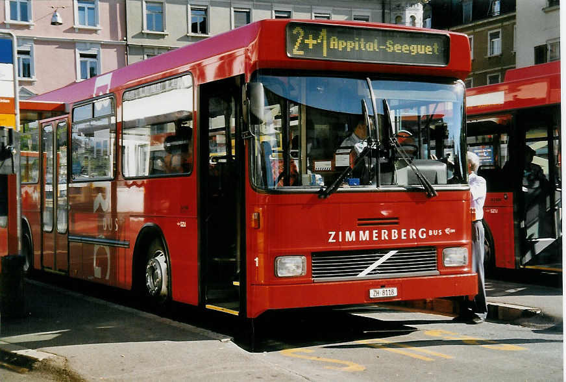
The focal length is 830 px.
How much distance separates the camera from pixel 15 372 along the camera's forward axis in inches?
284

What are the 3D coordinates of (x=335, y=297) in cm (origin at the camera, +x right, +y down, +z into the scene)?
(50, 100, 780)

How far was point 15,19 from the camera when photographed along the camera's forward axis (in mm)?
36688

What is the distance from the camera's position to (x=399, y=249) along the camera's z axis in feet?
26.7

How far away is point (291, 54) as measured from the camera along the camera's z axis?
783 centimetres

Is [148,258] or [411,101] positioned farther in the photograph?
[148,258]

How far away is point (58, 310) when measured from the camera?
34.1 feet

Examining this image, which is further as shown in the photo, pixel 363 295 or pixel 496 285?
pixel 496 285

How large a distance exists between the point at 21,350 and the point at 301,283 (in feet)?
8.86

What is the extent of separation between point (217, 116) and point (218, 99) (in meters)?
0.18

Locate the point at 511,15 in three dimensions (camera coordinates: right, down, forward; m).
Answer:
(12.96, -9.94, 46.94)

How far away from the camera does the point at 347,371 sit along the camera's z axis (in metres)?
6.94

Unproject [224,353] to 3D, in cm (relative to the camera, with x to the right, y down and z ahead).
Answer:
(-52, 145, 739)

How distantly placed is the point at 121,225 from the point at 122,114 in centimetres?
145

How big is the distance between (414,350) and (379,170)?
1.75 m

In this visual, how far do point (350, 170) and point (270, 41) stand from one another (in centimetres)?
145

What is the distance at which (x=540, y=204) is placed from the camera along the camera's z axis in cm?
1300

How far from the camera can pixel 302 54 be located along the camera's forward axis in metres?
7.87

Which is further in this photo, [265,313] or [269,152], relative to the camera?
[265,313]

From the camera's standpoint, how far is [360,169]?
26.2ft

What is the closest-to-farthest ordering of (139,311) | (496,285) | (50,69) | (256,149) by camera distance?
(256,149) < (139,311) < (496,285) < (50,69)

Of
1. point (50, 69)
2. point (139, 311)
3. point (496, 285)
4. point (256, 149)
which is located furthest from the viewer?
point (50, 69)

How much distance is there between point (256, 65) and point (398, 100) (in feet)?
4.81
